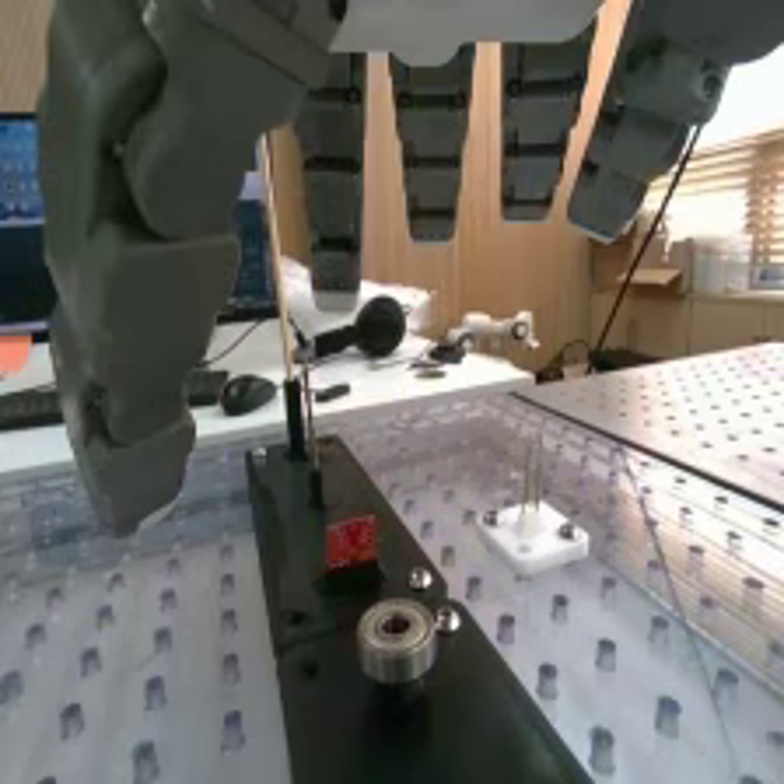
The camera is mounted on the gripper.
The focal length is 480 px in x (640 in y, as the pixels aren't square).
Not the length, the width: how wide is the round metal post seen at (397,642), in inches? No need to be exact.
Roughly 1 inch
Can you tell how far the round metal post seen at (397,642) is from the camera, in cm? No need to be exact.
Roughly 14 centimeters
